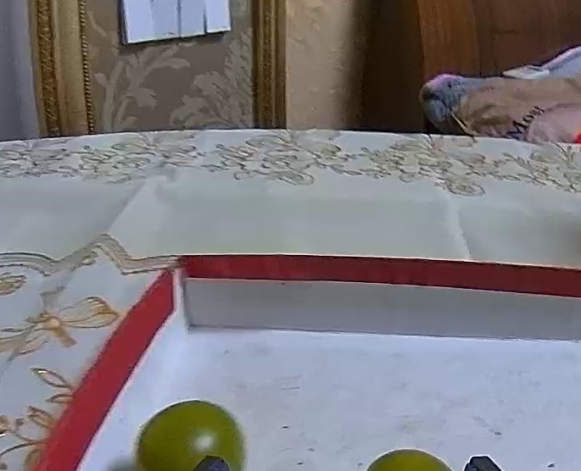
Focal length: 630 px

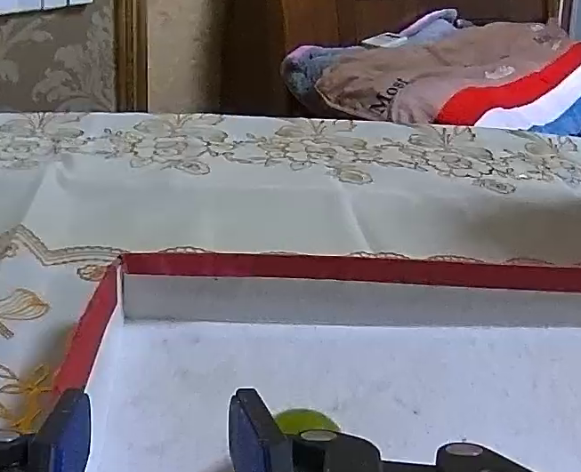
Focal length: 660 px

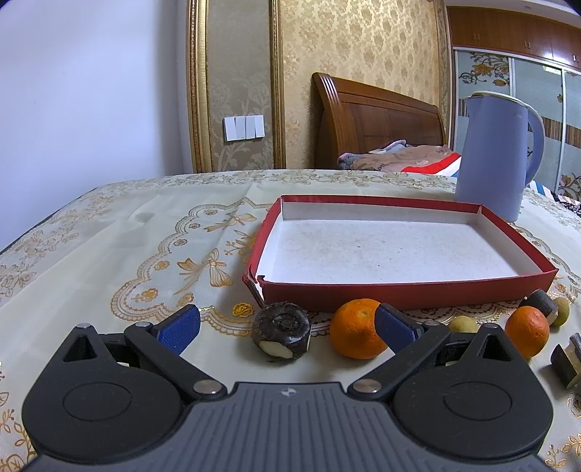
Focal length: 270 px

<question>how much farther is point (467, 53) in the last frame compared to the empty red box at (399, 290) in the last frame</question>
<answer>2149 mm</answer>
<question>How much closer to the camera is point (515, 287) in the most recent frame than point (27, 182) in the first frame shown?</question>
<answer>285 mm</answer>
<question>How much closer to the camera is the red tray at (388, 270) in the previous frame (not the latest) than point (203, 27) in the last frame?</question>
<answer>359 mm</answer>
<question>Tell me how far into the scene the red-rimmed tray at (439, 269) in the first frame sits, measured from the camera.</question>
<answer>261 mm</answer>
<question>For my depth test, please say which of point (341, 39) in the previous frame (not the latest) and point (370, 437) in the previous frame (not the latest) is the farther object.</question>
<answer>Point (341, 39) in the previous frame (not the latest)</answer>
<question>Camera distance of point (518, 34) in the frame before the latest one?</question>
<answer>1728 mm</answer>
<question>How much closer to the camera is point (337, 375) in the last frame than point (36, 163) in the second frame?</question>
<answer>306 mm</answer>
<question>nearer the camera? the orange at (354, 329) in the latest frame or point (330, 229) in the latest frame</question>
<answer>The orange at (354, 329) in the latest frame</answer>
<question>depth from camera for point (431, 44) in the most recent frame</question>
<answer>1903 mm</answer>
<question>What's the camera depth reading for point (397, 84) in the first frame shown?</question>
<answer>1149 mm</answer>
